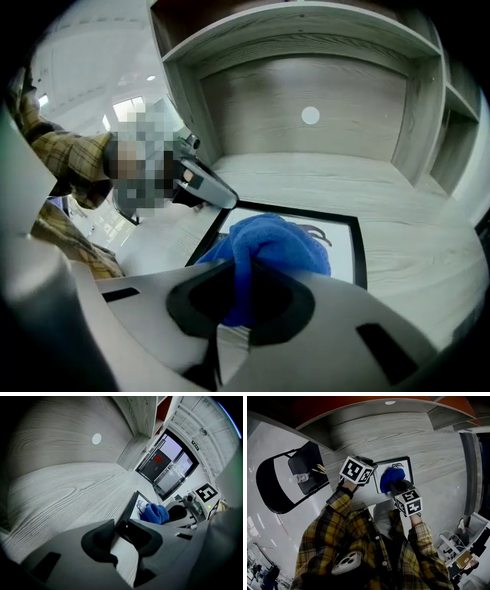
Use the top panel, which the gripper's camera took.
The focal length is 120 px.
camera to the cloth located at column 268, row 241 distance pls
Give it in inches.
4.0 inches
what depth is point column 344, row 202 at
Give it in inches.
6.4 inches
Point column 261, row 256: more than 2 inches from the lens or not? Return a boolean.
True
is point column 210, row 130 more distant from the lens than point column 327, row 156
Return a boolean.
True
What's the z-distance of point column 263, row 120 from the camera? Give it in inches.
12.1 inches
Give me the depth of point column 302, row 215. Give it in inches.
6.1 inches
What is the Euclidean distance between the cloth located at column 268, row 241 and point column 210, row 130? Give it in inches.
15.3 inches
